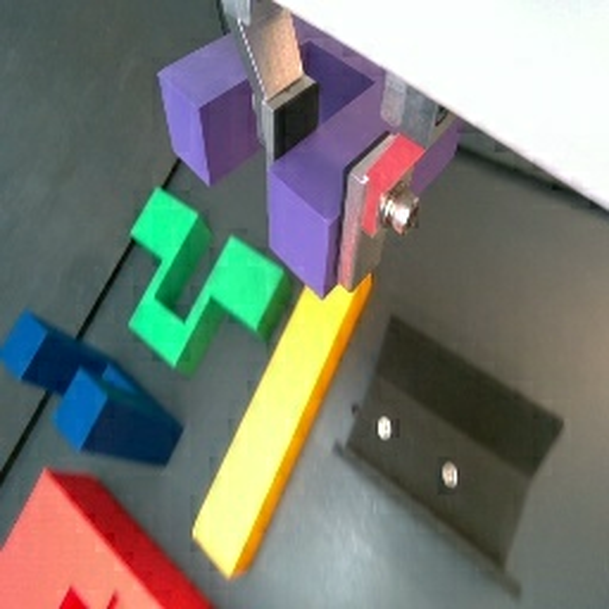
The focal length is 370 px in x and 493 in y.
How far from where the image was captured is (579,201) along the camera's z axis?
0.304 metres

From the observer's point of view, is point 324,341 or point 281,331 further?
point 281,331

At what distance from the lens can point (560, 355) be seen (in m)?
0.276

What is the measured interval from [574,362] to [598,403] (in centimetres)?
2.5

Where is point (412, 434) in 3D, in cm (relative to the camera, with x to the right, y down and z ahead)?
(8.7, 7.2, 27.9)

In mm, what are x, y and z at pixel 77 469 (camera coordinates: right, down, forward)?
(-203, 113, 340)

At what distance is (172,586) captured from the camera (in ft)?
0.882

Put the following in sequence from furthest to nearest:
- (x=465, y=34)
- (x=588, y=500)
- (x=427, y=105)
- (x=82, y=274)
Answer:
(x=82, y=274) → (x=588, y=500) → (x=427, y=105) → (x=465, y=34)

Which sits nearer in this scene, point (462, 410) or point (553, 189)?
point (462, 410)

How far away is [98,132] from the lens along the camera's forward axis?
37.0 centimetres

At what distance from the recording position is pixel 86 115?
36.4 centimetres

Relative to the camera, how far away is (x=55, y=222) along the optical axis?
1.172 feet

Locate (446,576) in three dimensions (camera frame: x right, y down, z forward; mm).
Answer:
(102, 139, 254)

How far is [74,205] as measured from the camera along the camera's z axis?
1.194 ft

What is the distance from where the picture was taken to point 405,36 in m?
0.073

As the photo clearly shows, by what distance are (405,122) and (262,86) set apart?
0.053 meters

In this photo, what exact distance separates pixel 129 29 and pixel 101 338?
239 mm

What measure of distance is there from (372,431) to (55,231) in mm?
326

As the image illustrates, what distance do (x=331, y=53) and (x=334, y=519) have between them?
236 millimetres

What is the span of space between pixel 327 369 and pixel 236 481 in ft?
0.299

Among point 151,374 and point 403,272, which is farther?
point 151,374

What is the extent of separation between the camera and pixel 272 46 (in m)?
0.129

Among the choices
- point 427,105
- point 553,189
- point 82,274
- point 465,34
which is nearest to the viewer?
point 465,34
